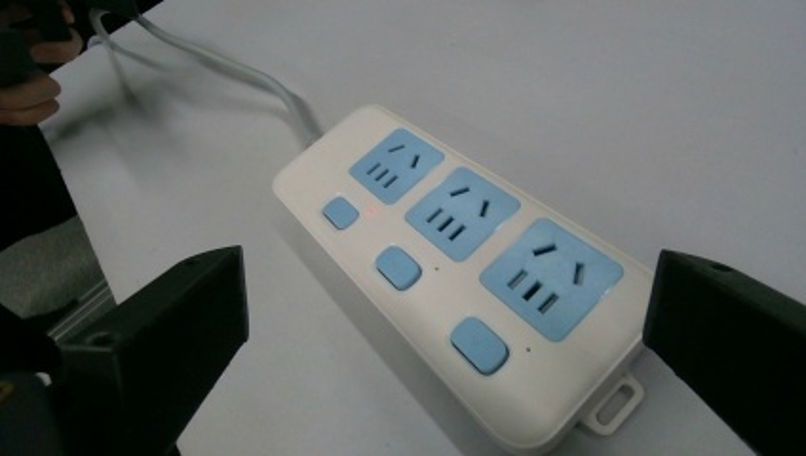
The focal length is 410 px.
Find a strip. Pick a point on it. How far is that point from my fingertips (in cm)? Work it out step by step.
Where the fingertips would meet: at (435, 251), depth ≈ 11.2 cm
Strip: at (447, 265), depth ≈ 15.0 cm
Ahead = object depth − fingertip depth = 15.0 − 11.2 = 3.8 cm
Right of the fingertips ≈ 0.8 cm
Down from the fingertips ≈ 0.7 cm
Distance = √(ahead² + right² + down²) = √(3.8² + 0.8² + 0.7²) = 3.9 cm
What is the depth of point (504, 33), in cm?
26.2
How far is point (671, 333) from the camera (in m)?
0.083
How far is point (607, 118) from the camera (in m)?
0.200
